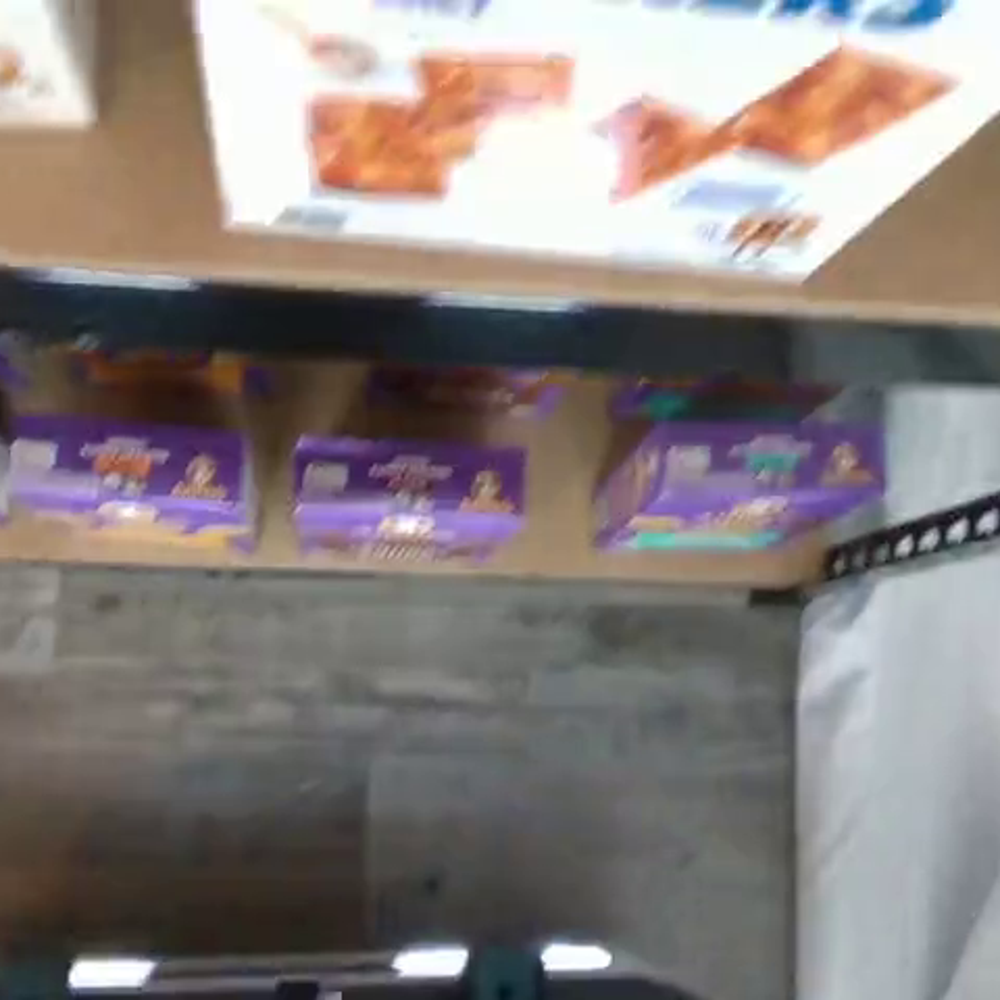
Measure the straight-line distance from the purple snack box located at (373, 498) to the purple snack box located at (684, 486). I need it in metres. Roughly 0.191 m in a straight line.
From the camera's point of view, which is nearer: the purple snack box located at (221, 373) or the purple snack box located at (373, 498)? The purple snack box located at (373, 498), I think.
